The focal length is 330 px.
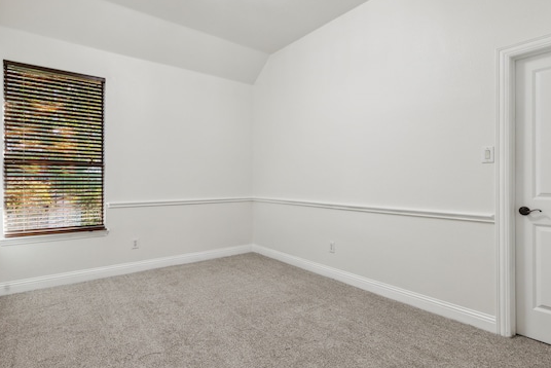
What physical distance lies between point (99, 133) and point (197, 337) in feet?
8.24

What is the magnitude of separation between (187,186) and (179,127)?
76 centimetres

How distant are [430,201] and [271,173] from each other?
225cm

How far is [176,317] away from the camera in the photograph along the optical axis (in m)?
2.62

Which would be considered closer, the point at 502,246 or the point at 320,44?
the point at 502,246

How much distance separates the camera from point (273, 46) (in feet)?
13.7

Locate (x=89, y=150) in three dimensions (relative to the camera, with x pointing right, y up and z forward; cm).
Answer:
(-201, 37, 355)

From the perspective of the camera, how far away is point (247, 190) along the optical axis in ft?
15.8

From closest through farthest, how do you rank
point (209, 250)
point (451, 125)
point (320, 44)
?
point (451, 125), point (320, 44), point (209, 250)

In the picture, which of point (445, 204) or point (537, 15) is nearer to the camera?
point (537, 15)

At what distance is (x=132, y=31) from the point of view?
3.47 meters

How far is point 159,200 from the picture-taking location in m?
4.00

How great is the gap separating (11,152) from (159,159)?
4.57 ft

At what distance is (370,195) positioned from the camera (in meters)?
3.15

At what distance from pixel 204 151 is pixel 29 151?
1.86 m

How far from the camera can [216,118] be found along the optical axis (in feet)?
14.7

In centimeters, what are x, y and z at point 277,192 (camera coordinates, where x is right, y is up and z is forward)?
(2, -11, 439)

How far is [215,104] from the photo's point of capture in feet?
14.6

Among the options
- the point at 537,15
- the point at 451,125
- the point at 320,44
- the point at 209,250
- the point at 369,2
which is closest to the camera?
the point at 537,15

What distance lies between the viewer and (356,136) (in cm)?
327

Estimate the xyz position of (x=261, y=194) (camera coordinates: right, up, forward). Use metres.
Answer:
(-0.20, -0.15, 4.67)

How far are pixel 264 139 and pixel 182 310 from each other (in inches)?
101

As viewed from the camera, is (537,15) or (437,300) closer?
(537,15)
